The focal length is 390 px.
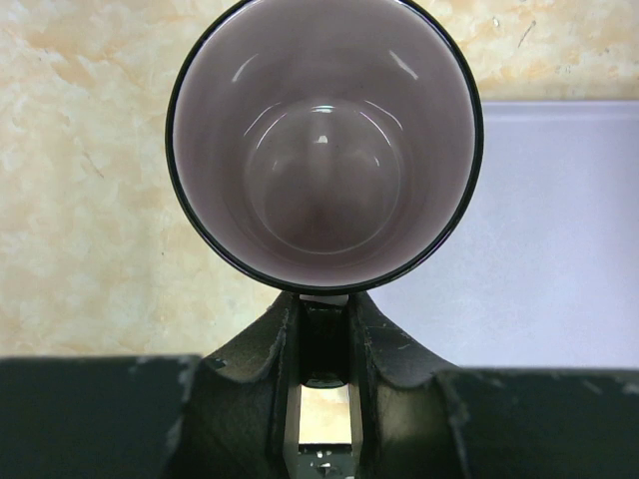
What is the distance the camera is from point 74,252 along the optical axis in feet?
0.840

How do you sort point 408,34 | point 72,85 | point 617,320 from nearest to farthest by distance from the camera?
point 408,34 < point 72,85 < point 617,320

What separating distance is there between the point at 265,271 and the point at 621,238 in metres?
0.273

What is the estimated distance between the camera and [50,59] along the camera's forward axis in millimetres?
245

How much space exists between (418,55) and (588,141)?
208 mm

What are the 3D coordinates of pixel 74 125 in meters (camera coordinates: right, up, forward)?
(-0.162, 0.074, 0.249)

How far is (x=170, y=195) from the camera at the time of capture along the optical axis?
255 mm

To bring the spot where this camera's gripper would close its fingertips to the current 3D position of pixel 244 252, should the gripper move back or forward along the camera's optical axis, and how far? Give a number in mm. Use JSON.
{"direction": "back", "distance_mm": 35}

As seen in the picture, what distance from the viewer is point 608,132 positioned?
259 mm

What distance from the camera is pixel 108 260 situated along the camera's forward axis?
0.257 meters

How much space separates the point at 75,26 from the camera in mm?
244

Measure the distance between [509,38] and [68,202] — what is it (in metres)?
0.309

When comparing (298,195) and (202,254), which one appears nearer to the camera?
(298,195)

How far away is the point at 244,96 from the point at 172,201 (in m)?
0.148

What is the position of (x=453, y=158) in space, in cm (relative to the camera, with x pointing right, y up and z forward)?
(3.8, 2.4, 11.5)

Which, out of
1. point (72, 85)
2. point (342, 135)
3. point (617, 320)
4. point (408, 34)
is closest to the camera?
point (408, 34)

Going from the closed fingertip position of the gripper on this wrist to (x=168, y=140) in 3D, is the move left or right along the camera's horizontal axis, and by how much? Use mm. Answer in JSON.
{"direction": "left", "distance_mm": 43}

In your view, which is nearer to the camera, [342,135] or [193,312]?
[342,135]

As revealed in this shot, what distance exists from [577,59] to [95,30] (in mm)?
315

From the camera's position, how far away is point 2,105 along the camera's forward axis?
0.809 ft

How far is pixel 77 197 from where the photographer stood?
9.96 inches

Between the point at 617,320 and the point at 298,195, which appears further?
the point at 617,320

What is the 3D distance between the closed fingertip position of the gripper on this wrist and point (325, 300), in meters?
0.029

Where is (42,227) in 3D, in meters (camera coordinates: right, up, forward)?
(-0.186, 0.009, 0.254)

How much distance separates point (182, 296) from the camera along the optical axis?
10.27 inches

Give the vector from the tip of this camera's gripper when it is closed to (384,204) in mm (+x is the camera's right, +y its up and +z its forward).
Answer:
(23, 33, 4)

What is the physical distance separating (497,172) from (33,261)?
0.314m
